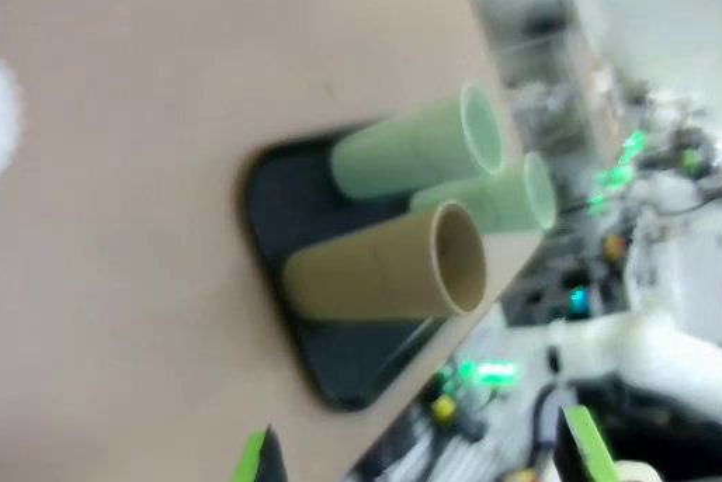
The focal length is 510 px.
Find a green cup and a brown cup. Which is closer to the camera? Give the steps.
Green cup: at (441, 142), depth ≈ 43.2 cm
Brown cup: at (416, 266), depth ≈ 34.6 cm
Comparison: 34.6 < 43.2
Closer: brown cup
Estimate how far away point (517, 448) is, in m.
1.11
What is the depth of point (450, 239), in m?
0.41
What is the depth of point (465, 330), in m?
0.69
